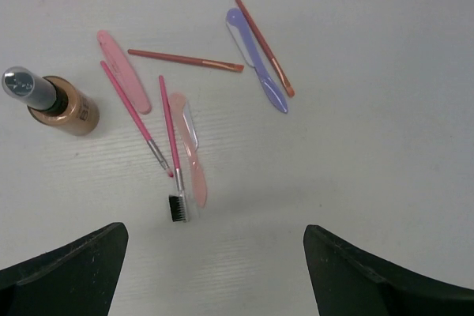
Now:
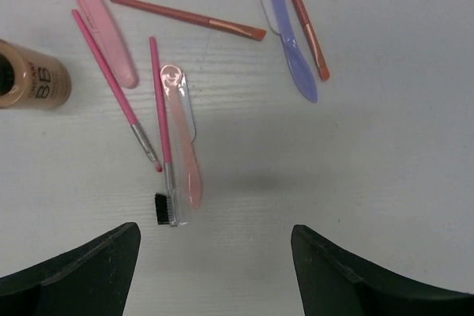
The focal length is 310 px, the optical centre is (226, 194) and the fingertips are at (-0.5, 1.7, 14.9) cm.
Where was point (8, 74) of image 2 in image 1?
[63, 101]
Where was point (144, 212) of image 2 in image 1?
[161, 213]
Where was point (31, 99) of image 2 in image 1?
[77, 119]
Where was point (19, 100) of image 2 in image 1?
[69, 119]
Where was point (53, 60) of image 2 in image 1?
[88, 97]
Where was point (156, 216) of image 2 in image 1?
[170, 214]
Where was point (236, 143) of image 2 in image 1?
[230, 149]
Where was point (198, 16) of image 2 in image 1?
[194, 59]
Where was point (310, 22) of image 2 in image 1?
[275, 57]
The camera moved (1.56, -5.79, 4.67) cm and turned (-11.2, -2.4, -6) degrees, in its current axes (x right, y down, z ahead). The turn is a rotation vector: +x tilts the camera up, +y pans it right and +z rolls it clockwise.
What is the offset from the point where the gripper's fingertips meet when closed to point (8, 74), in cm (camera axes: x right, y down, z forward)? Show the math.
In image 1: (63, 101)
Lens distortion: small
Corrected for the turn = (63, 101) rotated by (11.2, 2.4, 6) degrees = (80, 15)
Shift in x = 80 − 8 = 72 px
Pixels from centre = 80 − 226 = -146 px
Depth = (focal length × move right − pixels from centre × move ahead) / shift = (310 × 1.56 − (-146) × 4.67) / 72 = (483.6 − (-681.82)) / 72 = 1165.42 / 72 = 16.2 cm
Right of the camera ≈ -11.6 cm
Down from the camera ≈ -6.4 cm
Offset = (right, down, depth) − fingertips = (-11.6, -6.4, 16.2) − (-0.5, 1.7, 14.9) = (-11.1, -8.1, 1.3) cm
Between the fingers? no
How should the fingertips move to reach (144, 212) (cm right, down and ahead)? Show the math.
In image 1: (161, 213)
Lens distortion: small
Corrected for the turn = (161, 213) rotated by (11.2, 2.4, 6) degrees = (175, 146)
Shift in y = 146 − 212 = -66 px
Pixels from centre = 146 − 194 = -48 px
Depth = (focal length × move down − pixels from centre × move ahead) / shift = (310 × (-5.79) − (-48) × 4.67) / (-66) = (-1794.9 − (-224.16)) / (-66) = -1570.74 / (-66) = 23.8 cm
Right of the camera = (x − centre x) × depth / focal length = (144 − 226) × 23.8 / 310 = -6.3 cm
Down from the camera = (y − centre y) × depth / focal length = (212 − 194) × 23.8 / 310 = 1.4 cm
Offset = (right, down, depth) − fingertips = (-6.3, 1.4, 23.8) − (-0.5, 1.7, 14.9) = (-5.8, -0.3, 8.9) cm
Between the fingers? no
